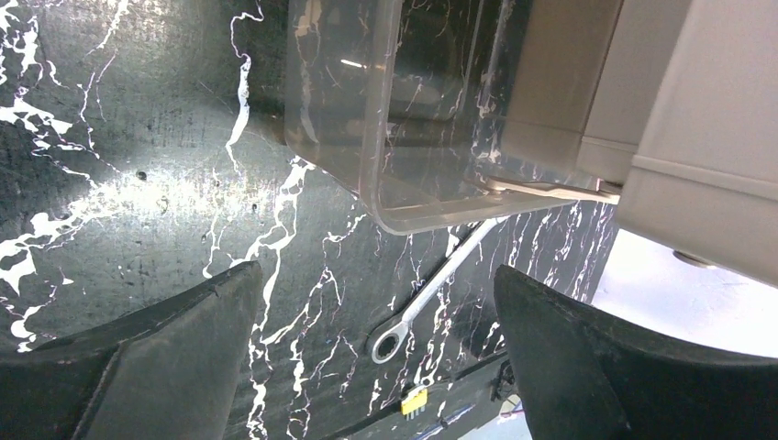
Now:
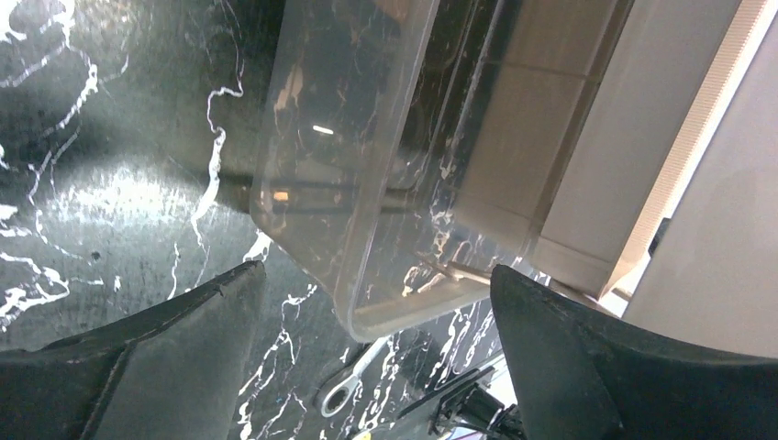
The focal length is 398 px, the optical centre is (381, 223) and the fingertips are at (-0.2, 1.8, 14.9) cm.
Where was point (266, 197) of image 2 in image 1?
[298, 125]
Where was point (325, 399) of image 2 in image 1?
[375, 344]
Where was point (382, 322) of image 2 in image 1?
[414, 217]
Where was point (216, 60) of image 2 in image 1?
out of view
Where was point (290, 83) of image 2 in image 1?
[309, 9]
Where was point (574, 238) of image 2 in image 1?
[615, 133]
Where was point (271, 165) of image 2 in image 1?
[299, 93]
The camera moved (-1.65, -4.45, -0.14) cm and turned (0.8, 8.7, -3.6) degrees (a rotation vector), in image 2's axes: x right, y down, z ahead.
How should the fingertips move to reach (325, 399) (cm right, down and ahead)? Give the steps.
In image 1: (375, 344)
Lens distortion: small
Without the rotation = (375, 344) rotated by (-0.8, -8.7, 3.6) degrees = (306, 349)
Disparity in y = 349 - 399 = -50 px
Pixels from centre = 349 - 223 = 126 px
Depth = (focal length * move down - pixels from centre * move ahead) / disparity = (398 * (-4.45) - 126 * (-0.14)) / (-50) = (-1771.1 - (-17.64)) / (-50) = -1753.46 / (-50) = 35.1 cm
Right of the camera = (x - centre x) * depth / focal length = (325 - 381) * 35.1 / 398 = -4.9 cm
Down from the camera = (y - centre y) * depth / focal length = (399 - 223) * 35.1 / 398 = 15.5 cm
Offset = (right, down, depth) - fingertips = (-4.9, 15.5, 35.1) - (-0.2, 1.8, 14.9) = (-4.7, 13.7, 20.2) cm
Is that point where the fingertips would close? no
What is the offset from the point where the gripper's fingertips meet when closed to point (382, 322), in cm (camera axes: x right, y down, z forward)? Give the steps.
In image 1: (414, 217)
Lens distortion: small
Without the rotation = (414, 217) rotated by (-0.8, -8.7, 3.6) degrees = (354, 223)
Disparity in y = 223 - 322 = -99 px
Pixels from centre = 223 - 223 = 0 px
Depth = (focal length * move down - pixels from centre * move ahead) / disparity = (398 * (-4.45) - 0 * (-0.14)) / (-99) = (-1771.1 - 0) / (-99) = -1771.1 / (-99) = 17.9 cm
Right of the camera = (x - centre x) * depth / focal length = (382 - 381) * 17.9 / 398 = 0.0 cm
Down from the camera = (y - centre y) * depth / focal length = (322 - 223) * 17.9 / 398 = 4.5 cm
Offset = (right, down, depth) - fingertips = (0.0, 4.5, 17.9) - (-0.2, 1.8, 14.9) = (0.2, 2.7, 3.0) cm
Is that point where the fingertips would close? no
